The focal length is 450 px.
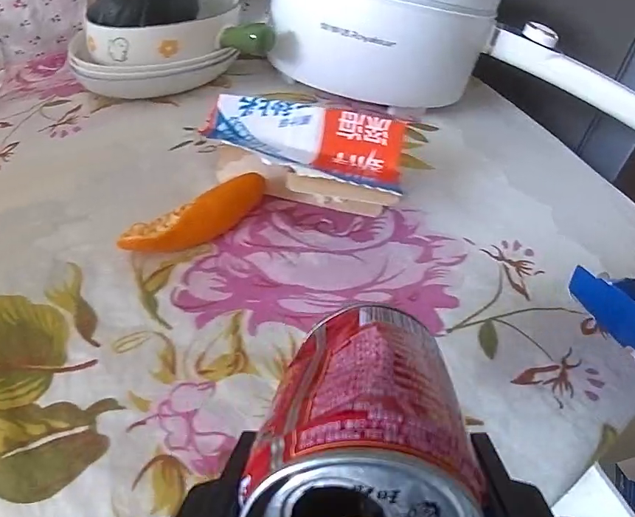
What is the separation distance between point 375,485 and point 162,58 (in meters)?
0.38

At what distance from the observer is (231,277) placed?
0.25 metres

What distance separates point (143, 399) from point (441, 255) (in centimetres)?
19.5

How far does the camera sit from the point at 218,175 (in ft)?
0.97

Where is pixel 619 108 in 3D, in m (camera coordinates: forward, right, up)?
(0.366, 0.295, 0.164)

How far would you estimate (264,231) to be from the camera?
275mm

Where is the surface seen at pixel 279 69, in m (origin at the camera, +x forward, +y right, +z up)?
(0.416, -0.039, 0.185)

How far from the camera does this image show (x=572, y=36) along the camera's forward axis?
1.685 feet

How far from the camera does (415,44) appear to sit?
35.3cm

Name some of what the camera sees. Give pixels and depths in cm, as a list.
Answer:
- peel [195, 224]: 25.1 cm
- opened red drink can [369, 456]: 7.3 cm
- pot [383, 35]: 34.8 cm
- table [13, 219]: 26.2 cm
- wrapper [308, 142]: 28.9 cm

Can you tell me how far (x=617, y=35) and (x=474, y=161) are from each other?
1.095 ft

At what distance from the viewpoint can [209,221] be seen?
25.6 cm

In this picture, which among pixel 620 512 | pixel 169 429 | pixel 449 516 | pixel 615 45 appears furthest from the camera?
pixel 615 45

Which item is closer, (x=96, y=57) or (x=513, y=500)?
(x=513, y=500)

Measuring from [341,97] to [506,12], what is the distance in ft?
1.35

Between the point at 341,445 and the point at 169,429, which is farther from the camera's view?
the point at 169,429

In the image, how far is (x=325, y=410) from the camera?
0.09 metres

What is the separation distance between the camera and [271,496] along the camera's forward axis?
76 millimetres
